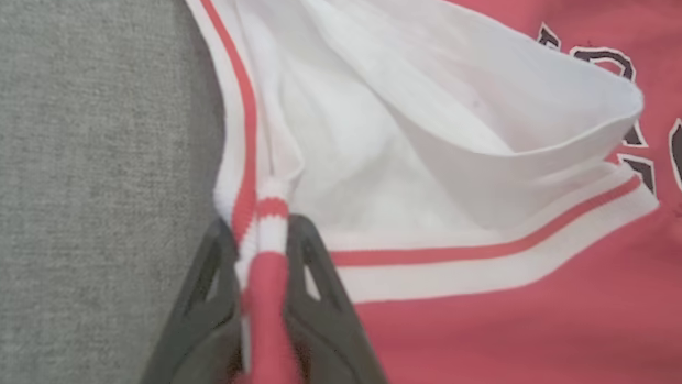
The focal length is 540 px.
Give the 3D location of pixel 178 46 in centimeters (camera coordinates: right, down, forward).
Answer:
(-4.5, -4.1, 14.6)

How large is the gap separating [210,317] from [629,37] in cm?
25.3

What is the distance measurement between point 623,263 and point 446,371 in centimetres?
7.8

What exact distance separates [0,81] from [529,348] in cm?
14.5

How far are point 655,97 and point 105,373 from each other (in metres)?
0.248

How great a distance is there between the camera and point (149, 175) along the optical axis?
0.125 m

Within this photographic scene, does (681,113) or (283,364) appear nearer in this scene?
(283,364)

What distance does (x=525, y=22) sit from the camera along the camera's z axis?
0.219 m

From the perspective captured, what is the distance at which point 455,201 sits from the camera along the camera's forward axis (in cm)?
14.8

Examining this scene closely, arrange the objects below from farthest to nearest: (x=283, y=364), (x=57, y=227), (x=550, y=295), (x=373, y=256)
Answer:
(x=550, y=295) → (x=373, y=256) → (x=57, y=227) → (x=283, y=364)

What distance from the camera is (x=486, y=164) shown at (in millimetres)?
145

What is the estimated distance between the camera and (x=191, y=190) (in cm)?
12.9

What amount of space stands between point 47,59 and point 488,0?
0.165 metres

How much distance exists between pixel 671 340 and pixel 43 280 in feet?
0.548

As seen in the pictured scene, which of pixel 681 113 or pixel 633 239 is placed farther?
pixel 681 113

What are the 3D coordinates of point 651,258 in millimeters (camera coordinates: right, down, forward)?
(97, 21, 184)

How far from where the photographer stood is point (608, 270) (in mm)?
170

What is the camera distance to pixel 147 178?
0.408 ft

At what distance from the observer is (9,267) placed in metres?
0.101

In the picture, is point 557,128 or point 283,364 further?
point 557,128

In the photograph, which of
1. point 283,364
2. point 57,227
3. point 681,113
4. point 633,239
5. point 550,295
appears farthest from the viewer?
point 681,113

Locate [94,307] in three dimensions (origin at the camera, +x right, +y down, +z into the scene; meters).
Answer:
(-0.051, 0.024, 0.106)

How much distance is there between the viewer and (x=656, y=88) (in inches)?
10.10
